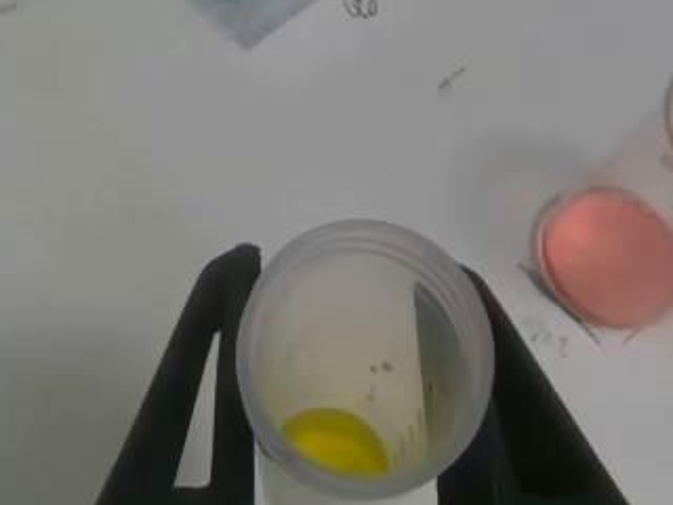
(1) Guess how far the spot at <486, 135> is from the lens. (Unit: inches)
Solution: about 14.2in
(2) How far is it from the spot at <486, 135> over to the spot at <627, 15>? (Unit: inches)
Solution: about 5.0in
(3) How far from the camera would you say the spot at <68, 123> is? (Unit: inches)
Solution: about 12.7in
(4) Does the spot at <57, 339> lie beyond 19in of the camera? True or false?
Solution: false
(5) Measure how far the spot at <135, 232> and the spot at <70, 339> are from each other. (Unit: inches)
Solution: about 2.2in
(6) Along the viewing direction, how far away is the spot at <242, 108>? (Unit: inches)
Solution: about 13.5in
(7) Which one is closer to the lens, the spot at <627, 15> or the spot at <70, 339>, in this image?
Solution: the spot at <70, 339>
